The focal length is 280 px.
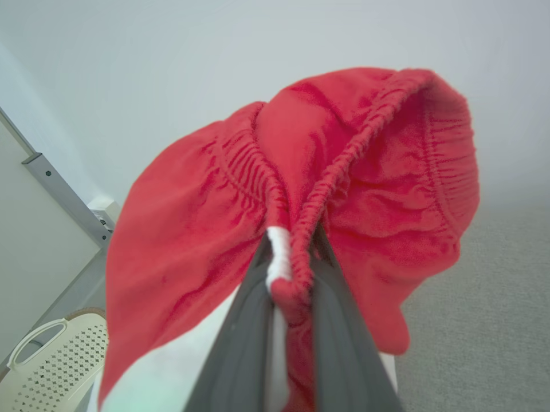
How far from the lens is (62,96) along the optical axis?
632 millimetres

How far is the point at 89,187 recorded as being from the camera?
0.86m

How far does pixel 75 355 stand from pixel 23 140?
0.52 m

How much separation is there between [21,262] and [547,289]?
0.98 metres

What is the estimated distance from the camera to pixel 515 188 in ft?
1.30

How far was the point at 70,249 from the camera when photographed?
0.81m

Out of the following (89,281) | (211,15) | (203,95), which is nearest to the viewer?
(211,15)

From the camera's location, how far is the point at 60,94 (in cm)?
63.0

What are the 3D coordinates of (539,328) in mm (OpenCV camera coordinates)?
(199, 92, 187)

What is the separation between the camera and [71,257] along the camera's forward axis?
81.6cm

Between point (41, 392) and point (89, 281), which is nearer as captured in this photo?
point (41, 392)

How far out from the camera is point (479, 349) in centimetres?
18.5

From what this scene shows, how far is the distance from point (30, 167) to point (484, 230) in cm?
92.5

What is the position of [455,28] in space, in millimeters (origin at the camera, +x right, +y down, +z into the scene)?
(212, -208, 314)

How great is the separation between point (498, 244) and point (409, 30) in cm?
26.9

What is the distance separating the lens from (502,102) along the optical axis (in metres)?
0.34

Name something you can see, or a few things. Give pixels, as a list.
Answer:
- red-and-white garment [358, 170]

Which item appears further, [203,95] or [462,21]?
[203,95]
